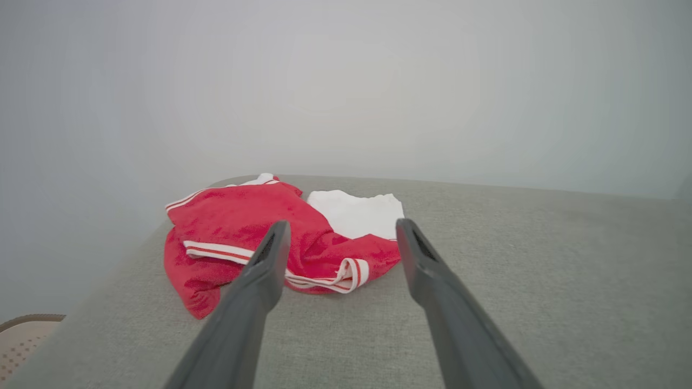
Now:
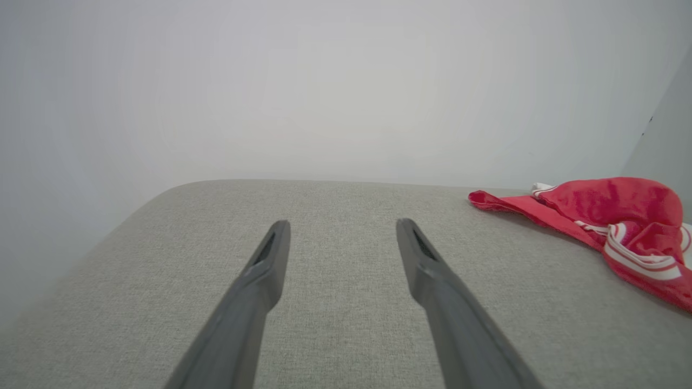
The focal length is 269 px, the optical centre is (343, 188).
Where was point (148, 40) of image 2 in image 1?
[195, 36]
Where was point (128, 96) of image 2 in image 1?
[175, 91]
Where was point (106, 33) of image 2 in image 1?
[155, 29]
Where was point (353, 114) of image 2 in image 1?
[396, 109]
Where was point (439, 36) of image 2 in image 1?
[493, 24]
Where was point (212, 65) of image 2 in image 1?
[255, 59]
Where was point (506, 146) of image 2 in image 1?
[561, 143]
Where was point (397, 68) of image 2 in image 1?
[446, 59]
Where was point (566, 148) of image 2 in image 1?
[628, 147]
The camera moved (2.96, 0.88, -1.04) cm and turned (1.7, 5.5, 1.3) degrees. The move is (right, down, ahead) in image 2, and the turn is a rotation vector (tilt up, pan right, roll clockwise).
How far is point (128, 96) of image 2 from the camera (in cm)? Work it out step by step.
Same point in image 1: (175, 91)
Lens distortion: small
Without the rotation = (175, 91) rotated by (-1.7, -5.5, -1.3) degrees = (136, 98)
Parallax in x = 136 - 128 = 8 px, too small to triangulate
Depth: about 55.5 cm
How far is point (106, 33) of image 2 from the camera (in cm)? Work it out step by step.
Same point in image 1: (155, 29)
Lens distortion: too large to triangulate
Depth: about 49.5 cm
